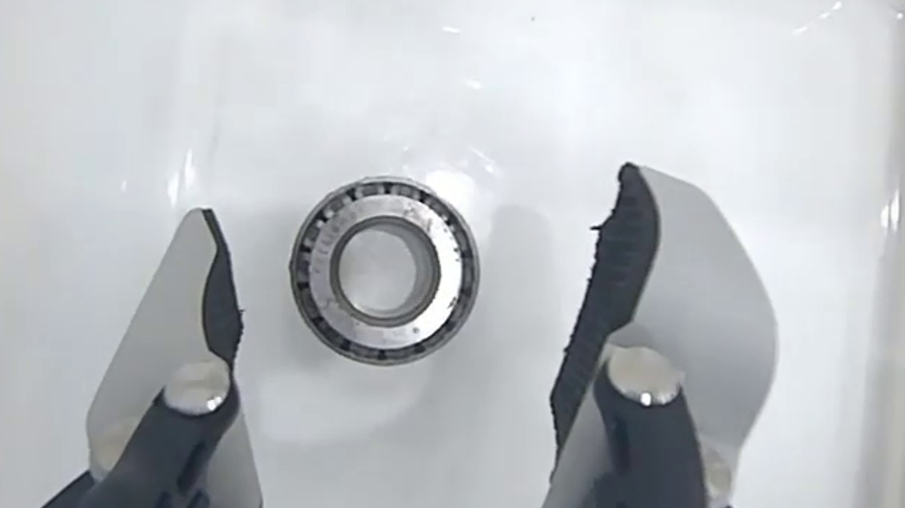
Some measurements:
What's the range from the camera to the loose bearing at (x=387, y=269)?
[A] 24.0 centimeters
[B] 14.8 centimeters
[B] 14.8 centimeters
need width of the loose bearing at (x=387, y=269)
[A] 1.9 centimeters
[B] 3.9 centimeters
[B] 3.9 centimeters
